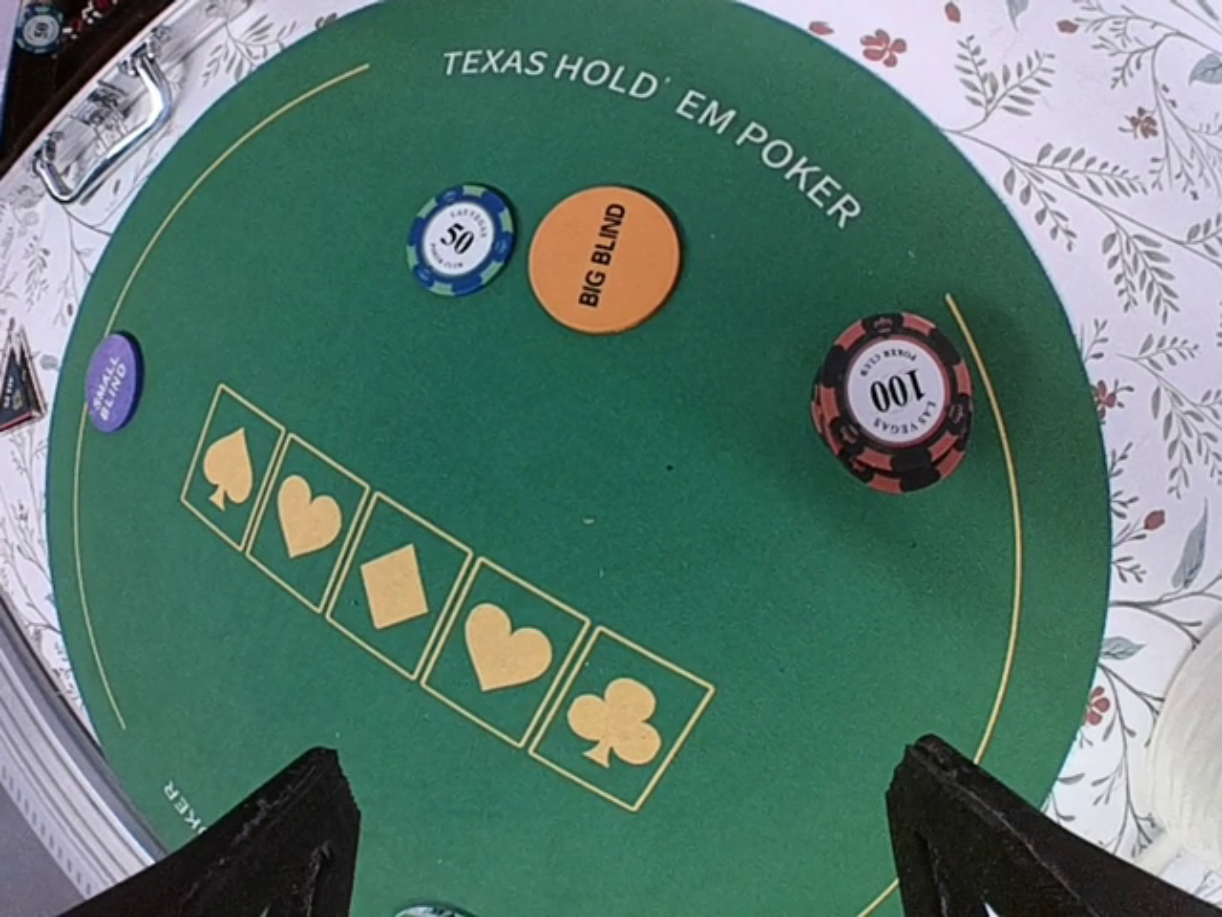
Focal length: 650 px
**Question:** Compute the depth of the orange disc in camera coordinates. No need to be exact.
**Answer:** 8 inches or so.

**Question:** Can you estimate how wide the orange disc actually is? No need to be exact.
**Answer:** 2 inches or so.

